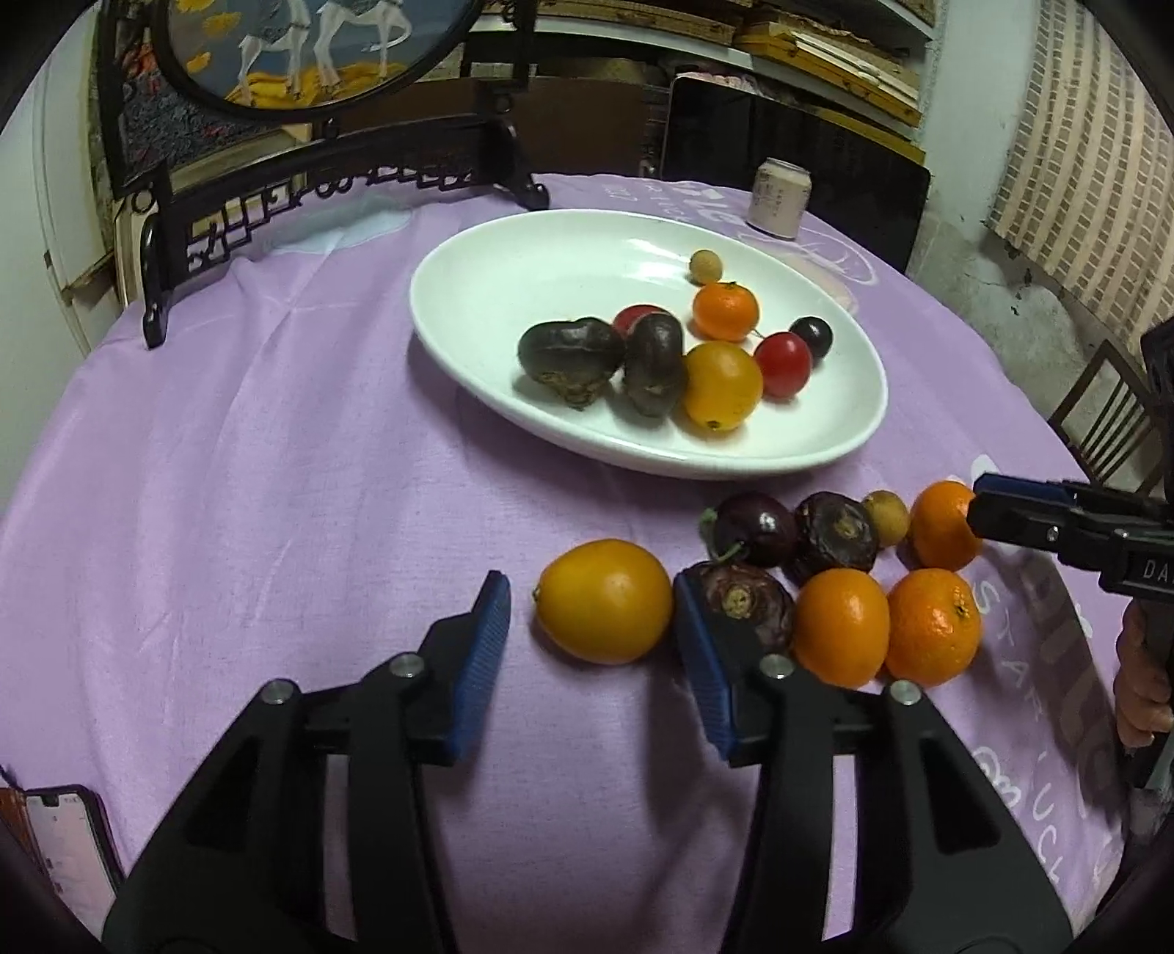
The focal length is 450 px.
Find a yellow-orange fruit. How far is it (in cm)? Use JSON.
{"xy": [604, 600], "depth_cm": 11.1}
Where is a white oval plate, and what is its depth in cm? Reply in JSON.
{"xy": [514, 265], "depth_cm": 26.2}
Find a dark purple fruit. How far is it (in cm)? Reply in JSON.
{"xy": [749, 599], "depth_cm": 12.7}
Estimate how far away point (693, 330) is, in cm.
24.5
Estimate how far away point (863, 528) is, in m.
0.150
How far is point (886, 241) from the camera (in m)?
1.119
